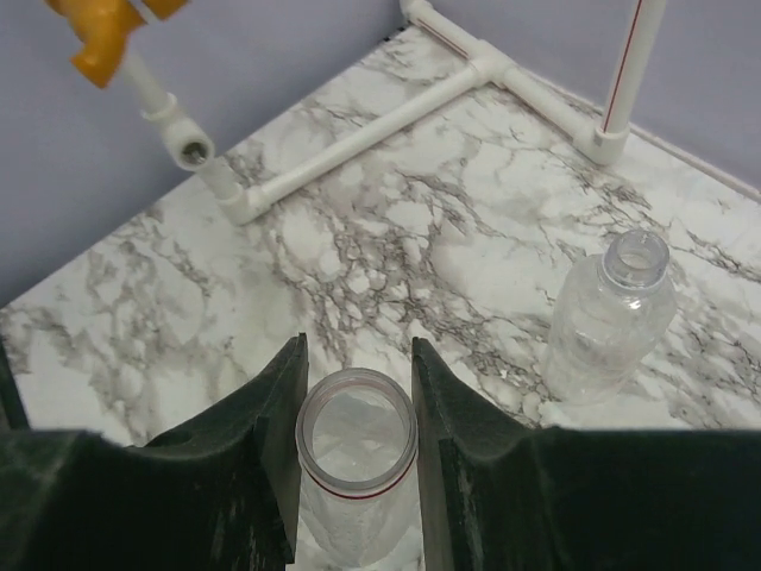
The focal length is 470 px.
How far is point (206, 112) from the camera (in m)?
0.614
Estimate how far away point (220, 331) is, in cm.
49.8
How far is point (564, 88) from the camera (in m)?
0.571
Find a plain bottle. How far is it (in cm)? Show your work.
Pixel: (614, 312)
Edges: (562, 290), (655, 344)
Span in the image = √((655 − 562)² + (344 − 290)²) = 108 px
Actual span ≈ 6.0 cm
Distance from the camera = focal length × actual span / span in the image = 470 × 6.0 / 108 = 26.1 cm
